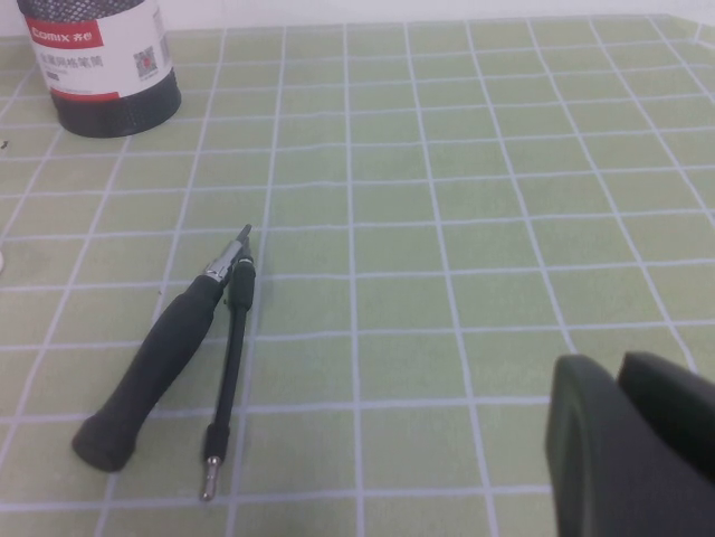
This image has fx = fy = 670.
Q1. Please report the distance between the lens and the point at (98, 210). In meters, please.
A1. 0.396 meters.

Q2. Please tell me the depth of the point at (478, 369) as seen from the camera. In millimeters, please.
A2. 302 millimeters or so.

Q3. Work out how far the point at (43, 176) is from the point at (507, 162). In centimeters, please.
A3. Looks like 29.0 centimeters.

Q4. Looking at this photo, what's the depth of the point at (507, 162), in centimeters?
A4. Roughly 42.0 centimeters from the viewpoint.

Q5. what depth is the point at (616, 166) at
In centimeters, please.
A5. 41.5 centimeters from the camera.

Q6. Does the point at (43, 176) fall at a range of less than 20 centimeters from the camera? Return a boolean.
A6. False

